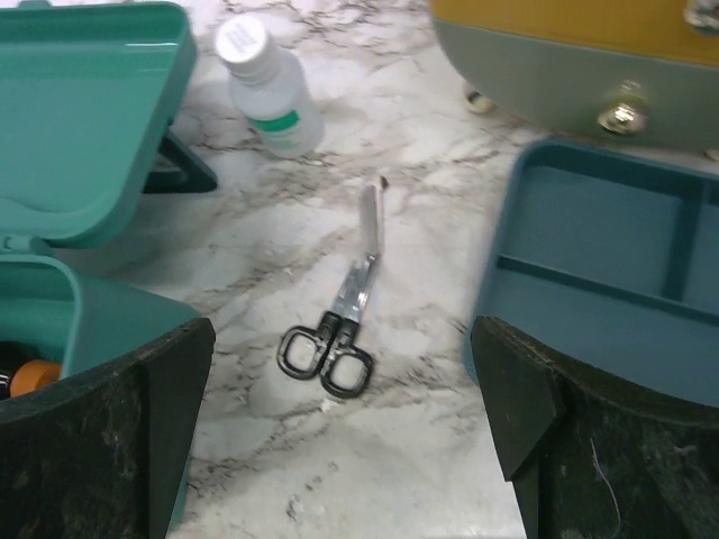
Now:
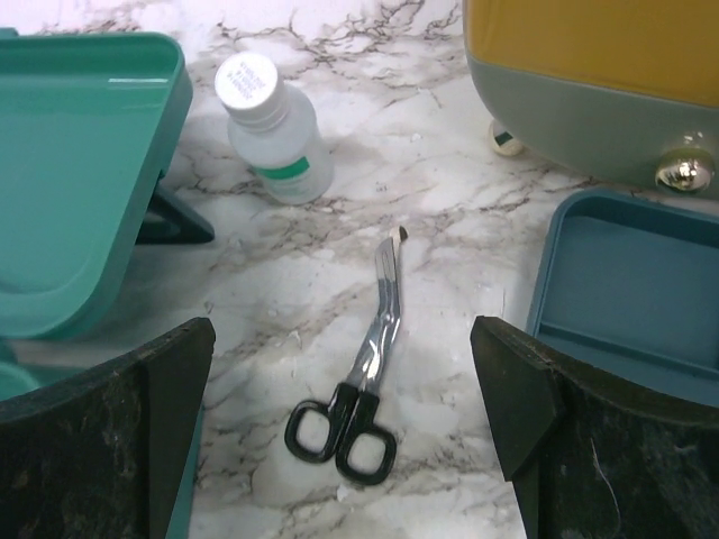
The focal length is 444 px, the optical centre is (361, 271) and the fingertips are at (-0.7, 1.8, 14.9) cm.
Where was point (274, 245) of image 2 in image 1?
[271, 194]
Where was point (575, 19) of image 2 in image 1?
out of view
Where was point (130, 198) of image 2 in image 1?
[142, 141]
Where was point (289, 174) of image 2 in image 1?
[281, 126]
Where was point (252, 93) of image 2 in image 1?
[245, 49]
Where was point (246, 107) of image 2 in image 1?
[240, 60]
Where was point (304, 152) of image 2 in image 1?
[294, 106]
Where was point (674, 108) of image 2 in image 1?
[616, 58]
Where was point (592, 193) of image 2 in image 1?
[547, 142]
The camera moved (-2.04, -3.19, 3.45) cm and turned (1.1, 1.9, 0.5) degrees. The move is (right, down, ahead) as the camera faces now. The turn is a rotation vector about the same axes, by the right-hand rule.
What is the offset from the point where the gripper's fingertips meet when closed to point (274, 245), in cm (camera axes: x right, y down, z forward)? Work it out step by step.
In image 1: (271, 194)
Lens distortion: small
With the camera's turn undone = (271, 194) rotated by (-1.1, -1.9, -0.5) degrees = (255, 203)
Shift in y = 203 - 245 = -42 px
Pixels from centre = 203 - 271 = -68 px
Depth = (focal length * move down - pixels from centre * move ahead) / shift = (444 * (-3.19) - (-68) * 3.45) / (-42) = (-1416.36 - (-234.6)) / (-42) = -1181.76 / (-42) = 28.1 cm
Right of the camera = (x - centre x) * depth / focal length = (274 - 361) * 28.1 / 444 = -5.5 cm
Down from the camera = (y - centre y) * depth / focal length = (245 - 271) * 28.1 / 444 = -1.6 cm
Offset = (right, down, depth) - fingertips = (-5.5, -1.6, 28.1) - (-0.7, 1.8, 14.9) = (-4.8, -3.4, 13.2) cm
Between the fingers? no
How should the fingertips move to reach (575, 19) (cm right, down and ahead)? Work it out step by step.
In image 1: out of view, so can't triangulate
Depth by eye: about 15.0 cm
Right of the camera: about 7.4 cm
Down from the camera: about -8.6 cm
Offset = (right, down, depth) - fingertips = (7.4, -8.6, 15.0) - (-0.7, 1.8, 14.9) = (8.1, -10.4, 0.1) cm
Between the fingers? no
